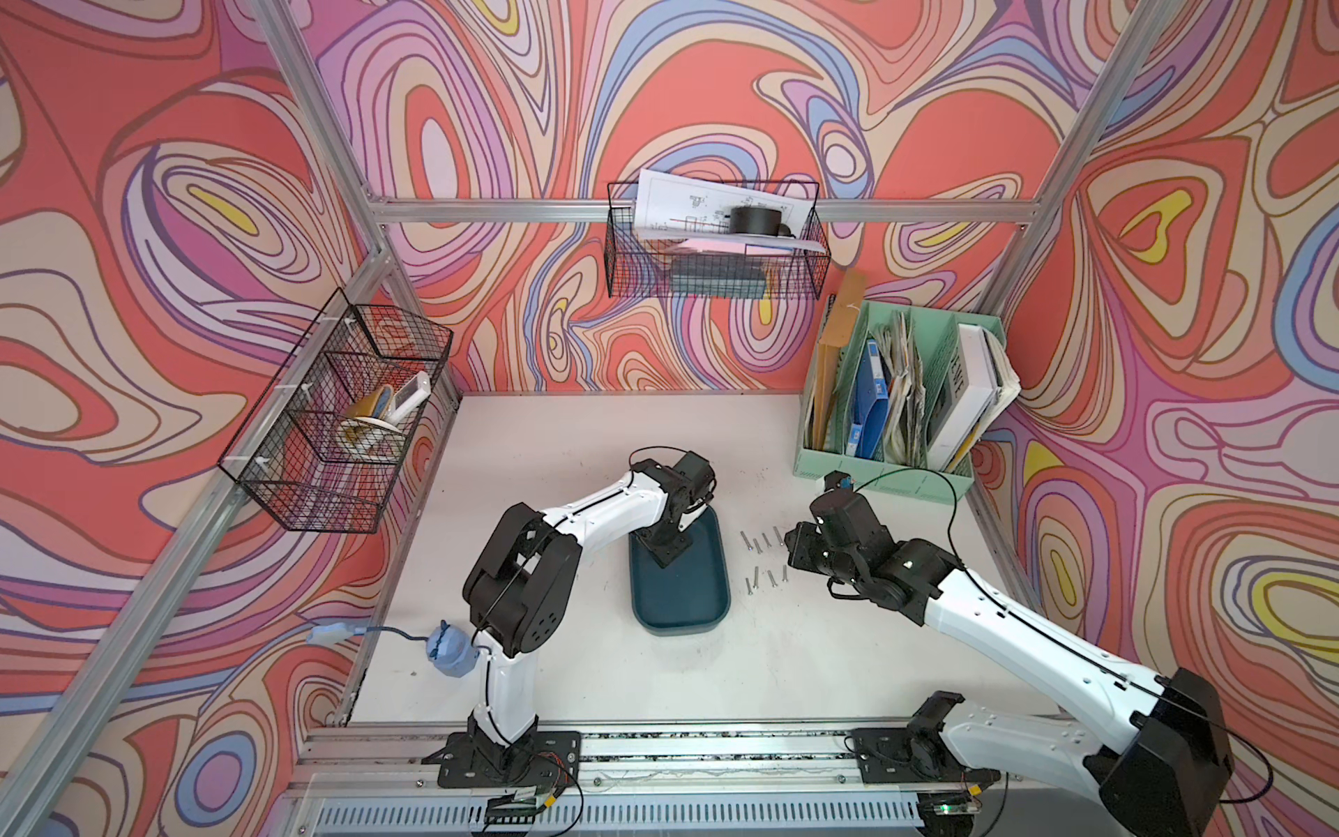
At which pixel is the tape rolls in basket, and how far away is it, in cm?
(380, 409), 76.4 cm
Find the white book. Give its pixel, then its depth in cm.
(976, 383), 87.3 cm
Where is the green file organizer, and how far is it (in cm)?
(867, 419), 95.6 cm
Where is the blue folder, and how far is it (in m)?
(874, 396), 0.919 m
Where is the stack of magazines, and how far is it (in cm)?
(908, 444), 99.8 cm
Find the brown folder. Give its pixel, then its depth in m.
(844, 305), 0.894 m
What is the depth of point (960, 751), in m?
0.62
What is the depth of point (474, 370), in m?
1.22
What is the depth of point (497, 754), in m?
0.63
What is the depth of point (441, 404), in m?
1.23
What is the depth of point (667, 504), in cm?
67.4
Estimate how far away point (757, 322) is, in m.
1.13
